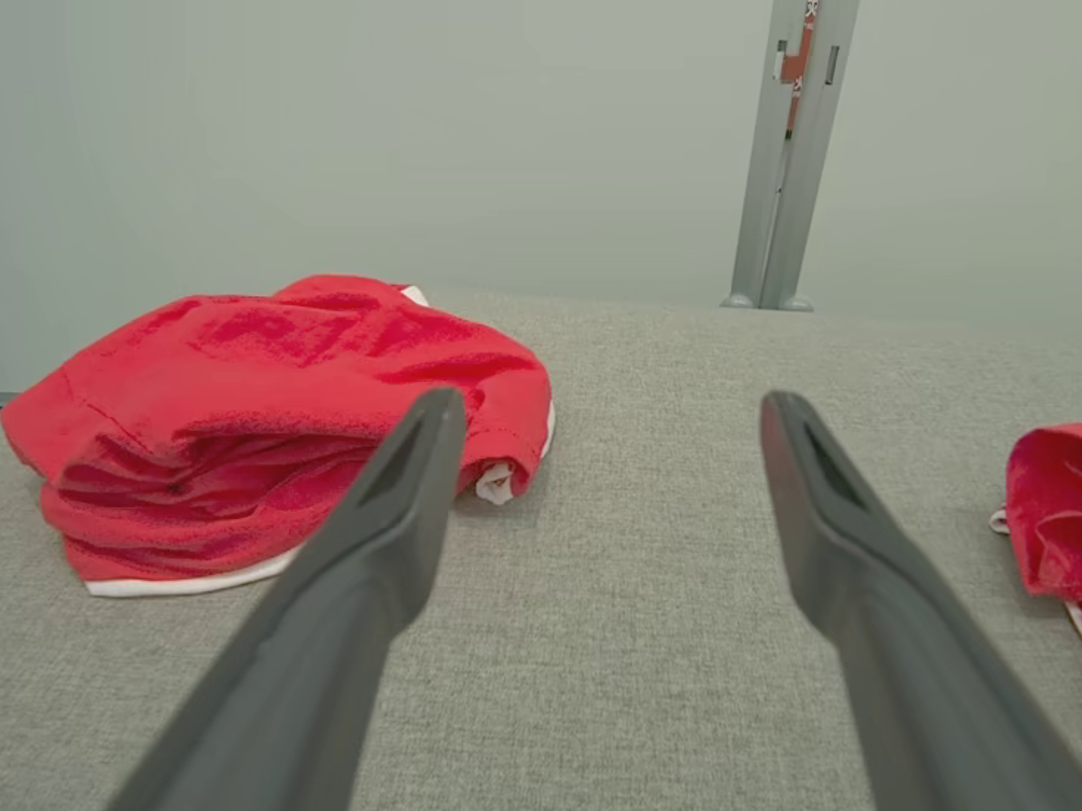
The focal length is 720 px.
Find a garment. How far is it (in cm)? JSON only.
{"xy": [199, 429], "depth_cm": 23.2}
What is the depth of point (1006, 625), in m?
0.24
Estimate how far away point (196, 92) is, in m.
0.69
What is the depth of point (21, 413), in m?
0.28
